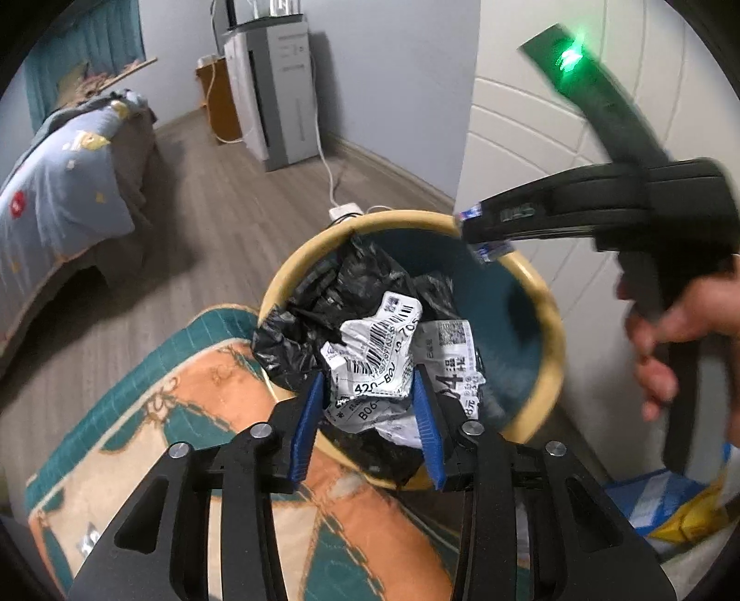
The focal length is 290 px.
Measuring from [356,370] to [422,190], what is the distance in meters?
0.707

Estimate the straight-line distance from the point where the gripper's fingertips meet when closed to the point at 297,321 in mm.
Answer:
52

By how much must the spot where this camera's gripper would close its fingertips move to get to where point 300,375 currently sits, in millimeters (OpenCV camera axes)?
(-35, 0, 7)

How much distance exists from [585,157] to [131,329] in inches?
36.66

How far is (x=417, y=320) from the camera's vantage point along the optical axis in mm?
125

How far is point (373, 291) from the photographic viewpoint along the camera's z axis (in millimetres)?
148

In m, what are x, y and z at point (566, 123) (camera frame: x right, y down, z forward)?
(0.219, -0.204, 0.213)

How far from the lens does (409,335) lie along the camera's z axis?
0.397 feet

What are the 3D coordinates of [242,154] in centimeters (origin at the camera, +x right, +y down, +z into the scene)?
(-61.1, -71.7, 111.5)

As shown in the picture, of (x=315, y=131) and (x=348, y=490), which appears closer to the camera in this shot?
(x=348, y=490)

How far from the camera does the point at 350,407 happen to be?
115 mm

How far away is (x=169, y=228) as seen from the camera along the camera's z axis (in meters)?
0.777

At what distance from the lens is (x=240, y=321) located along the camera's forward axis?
0.910 feet

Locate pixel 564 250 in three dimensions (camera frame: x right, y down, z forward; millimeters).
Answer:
(251, -71, 305)

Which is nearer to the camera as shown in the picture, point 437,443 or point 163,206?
point 437,443

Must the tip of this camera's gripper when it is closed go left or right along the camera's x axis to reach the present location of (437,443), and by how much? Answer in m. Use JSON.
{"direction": "right", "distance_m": 0.019}

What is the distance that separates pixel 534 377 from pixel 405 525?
153 mm

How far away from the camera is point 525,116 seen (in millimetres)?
254

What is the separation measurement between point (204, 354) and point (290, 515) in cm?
15.5

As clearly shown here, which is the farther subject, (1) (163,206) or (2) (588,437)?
(1) (163,206)

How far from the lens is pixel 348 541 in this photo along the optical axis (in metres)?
0.140

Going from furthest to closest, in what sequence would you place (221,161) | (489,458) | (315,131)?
(221,161), (315,131), (489,458)

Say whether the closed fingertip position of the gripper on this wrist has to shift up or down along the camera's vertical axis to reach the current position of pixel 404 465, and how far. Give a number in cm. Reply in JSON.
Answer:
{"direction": "down", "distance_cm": 5.8}

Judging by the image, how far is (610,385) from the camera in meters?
0.294

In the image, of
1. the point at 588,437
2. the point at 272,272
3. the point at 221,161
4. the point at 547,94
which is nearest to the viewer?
the point at 547,94

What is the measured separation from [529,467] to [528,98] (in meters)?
0.370

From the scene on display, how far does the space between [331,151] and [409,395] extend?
111.3 cm
